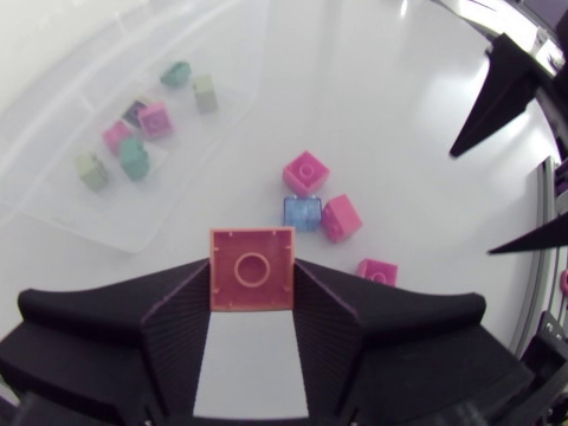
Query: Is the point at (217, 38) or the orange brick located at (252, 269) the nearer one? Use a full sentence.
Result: Between the point at (217, 38) and the orange brick located at (252, 269), the one more in the foreground is the orange brick located at (252, 269).
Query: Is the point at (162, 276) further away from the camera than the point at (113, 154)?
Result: No.
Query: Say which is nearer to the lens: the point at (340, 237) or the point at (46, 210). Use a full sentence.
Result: In this photo, of the point at (340, 237) and the point at (46, 210), the one closer to the camera is the point at (46, 210).
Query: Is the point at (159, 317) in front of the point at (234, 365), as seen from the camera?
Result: Yes.
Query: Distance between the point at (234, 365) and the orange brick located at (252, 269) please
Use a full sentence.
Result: The distance of the point at (234, 365) from the orange brick located at (252, 269) is about 14.4 cm.
